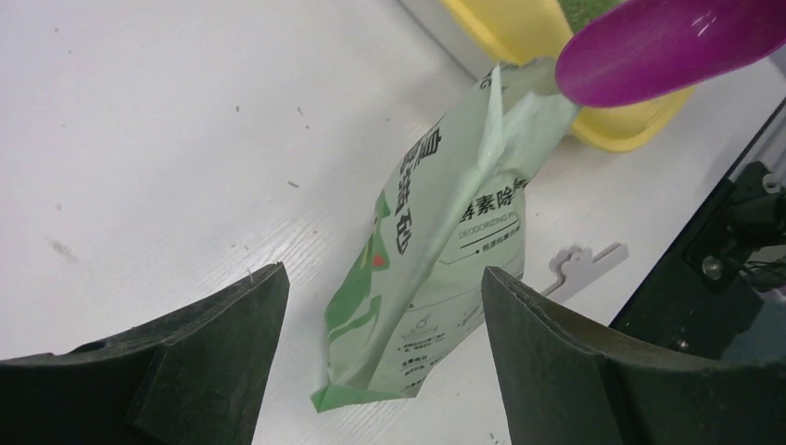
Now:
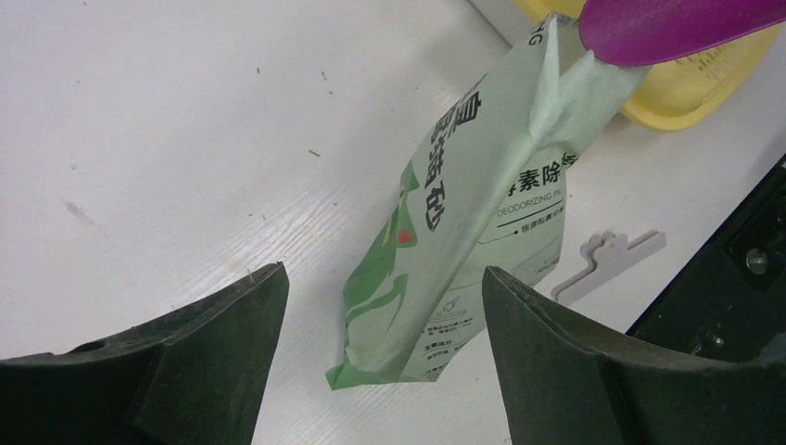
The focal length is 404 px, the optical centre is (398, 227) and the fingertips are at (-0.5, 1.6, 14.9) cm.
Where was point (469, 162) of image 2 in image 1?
[430, 192]
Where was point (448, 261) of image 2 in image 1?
[413, 282]
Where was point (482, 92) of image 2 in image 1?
[442, 129]
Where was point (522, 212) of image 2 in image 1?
[481, 233]
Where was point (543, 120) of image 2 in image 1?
[489, 154]
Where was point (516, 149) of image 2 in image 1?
[466, 180]
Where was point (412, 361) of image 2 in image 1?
[391, 377]
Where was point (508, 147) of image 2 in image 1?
[459, 179]
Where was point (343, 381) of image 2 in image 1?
[328, 403]
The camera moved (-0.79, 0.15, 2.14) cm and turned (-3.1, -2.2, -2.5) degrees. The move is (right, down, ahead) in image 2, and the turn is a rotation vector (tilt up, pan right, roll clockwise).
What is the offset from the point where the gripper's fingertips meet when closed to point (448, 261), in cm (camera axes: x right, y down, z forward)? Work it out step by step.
Match in image 1: (413, 282)
Lens distortion: small, but the parallax is too slight for a reliable depth
Depth: about 16.7 cm
Right of the camera = (x - centre x) * depth / focal length = (448 - 398) * 16.7 / 404 = 2.1 cm
Down from the camera = (y - centre y) * depth / focal length = (261 - 227) * 16.7 / 404 = 1.4 cm
From the fingertips = (right, down, depth) - fingertips = (2.1, 1.4, 16.7) - (-0.5, 1.6, 14.9) = (2.6, -0.2, 1.8) cm
Is that point where the fingertips would close? maybe
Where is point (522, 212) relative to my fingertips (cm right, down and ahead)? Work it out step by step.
Match in image 1: (481, 233)
Lens distortion: small
Without the rotation = (481, 233) rotated by (3.1, 2.2, 2.5) degrees = (497, 215)
Disparity in x = 497 - 522 = -25 px
Pixels from centre = 497 - 398 = 99 px
Depth = (focal length * move right - pixels from centre * move ahead) / disparity = (404 * (-0.79) - 99 * 2.14) / (-25) = (-319.16 - 211.86) / (-25) = -531.02 / (-25) = 21.2 cm
Right of the camera = (x - centre x) * depth / focal length = (522 - 398) * 21.2 / 404 = 6.5 cm
Down from the camera = (y - centre y) * depth / focal length = (212 - 227) * 21.2 / 404 = -0.8 cm
From the fingertips = (right, down, depth) - fingertips = (6.5, -0.8, 21.2) - (-0.5, 1.6, 14.9) = (7.0, -2.4, 6.3) cm
Is that point where the fingertips would close? no
